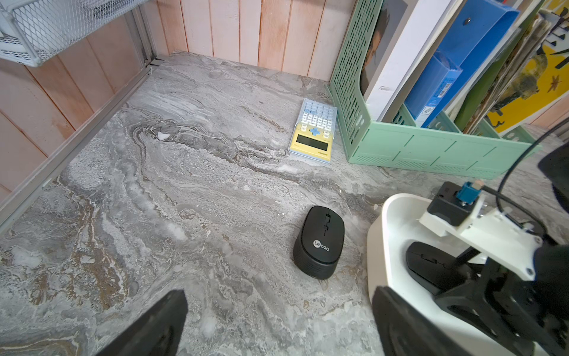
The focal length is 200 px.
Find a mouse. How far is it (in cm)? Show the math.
Position in the image: (319, 244)
Opposite edges: (307, 274), (332, 210)
Size in pixels = √((332 − 307)² + (274 − 210)²) = 69 px
True size ≈ 8.8 cm
Depth = focal length × true size ÷ size in pixels = 200 × 8.8 ÷ 69 = 25.5 cm
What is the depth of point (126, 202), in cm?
27.1
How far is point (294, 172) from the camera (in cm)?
34.1
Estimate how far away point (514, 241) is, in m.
0.175
